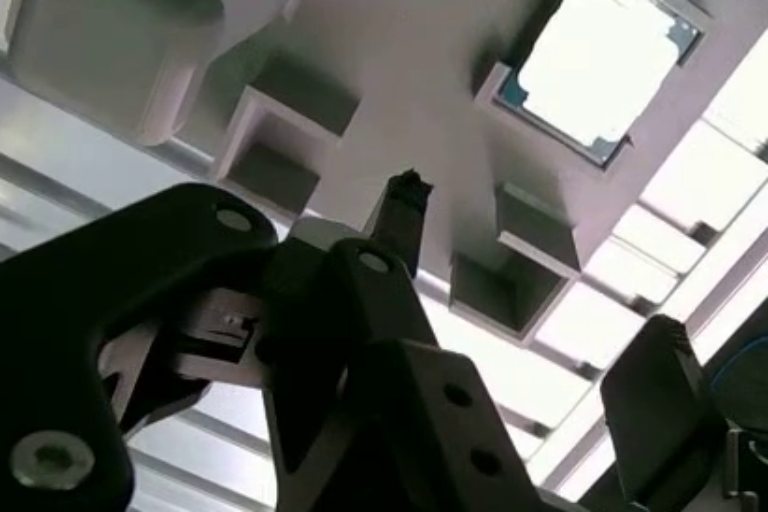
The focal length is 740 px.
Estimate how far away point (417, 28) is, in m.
0.253
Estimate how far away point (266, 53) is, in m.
0.257
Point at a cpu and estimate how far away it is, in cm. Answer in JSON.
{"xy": [597, 60], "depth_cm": 24.3}
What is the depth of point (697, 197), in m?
0.291
